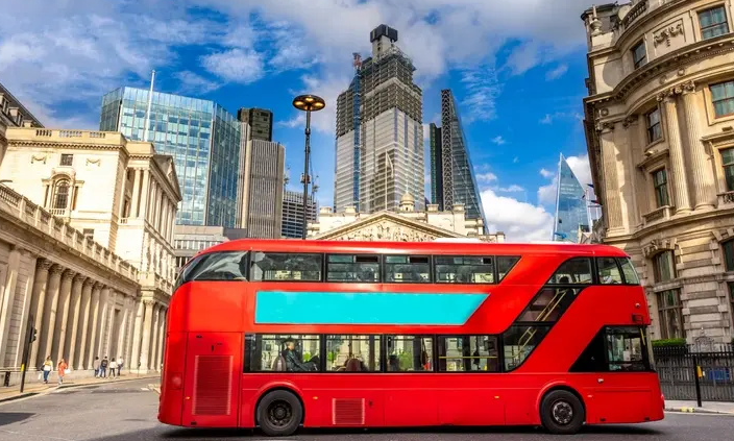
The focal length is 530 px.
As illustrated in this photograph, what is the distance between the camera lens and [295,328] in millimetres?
11079

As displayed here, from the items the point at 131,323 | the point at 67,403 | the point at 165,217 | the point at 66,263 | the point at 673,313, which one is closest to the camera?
the point at 67,403

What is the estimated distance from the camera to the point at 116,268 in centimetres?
4282

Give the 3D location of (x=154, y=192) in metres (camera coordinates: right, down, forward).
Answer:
(-22.67, -3.01, 57.73)

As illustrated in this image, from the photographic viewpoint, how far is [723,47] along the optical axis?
24002 mm

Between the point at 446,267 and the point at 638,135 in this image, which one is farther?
the point at 638,135

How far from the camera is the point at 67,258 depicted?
3252cm

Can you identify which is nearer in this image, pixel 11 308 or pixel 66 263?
pixel 11 308

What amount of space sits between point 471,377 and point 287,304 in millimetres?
4159

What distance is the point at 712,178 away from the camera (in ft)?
78.7

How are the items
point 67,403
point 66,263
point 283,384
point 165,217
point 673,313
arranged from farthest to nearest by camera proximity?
point 165,217, point 66,263, point 673,313, point 67,403, point 283,384

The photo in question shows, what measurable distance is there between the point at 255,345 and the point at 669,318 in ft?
71.1

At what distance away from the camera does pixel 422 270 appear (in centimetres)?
1162

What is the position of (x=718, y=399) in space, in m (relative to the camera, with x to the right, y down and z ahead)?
(12.75, 6.49, 19.08)

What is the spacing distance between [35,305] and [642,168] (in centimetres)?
3330

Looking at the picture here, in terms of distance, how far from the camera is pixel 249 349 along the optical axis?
11.0 metres

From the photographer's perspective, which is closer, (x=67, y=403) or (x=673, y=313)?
(x=67, y=403)

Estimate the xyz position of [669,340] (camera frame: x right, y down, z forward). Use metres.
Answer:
(12.66, 5.01, 22.07)

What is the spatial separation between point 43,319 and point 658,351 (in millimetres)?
31940

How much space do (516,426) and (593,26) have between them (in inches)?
1084

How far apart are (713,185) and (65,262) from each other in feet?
114

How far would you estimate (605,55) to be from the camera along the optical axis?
30.9 meters

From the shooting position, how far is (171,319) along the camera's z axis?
11.1m
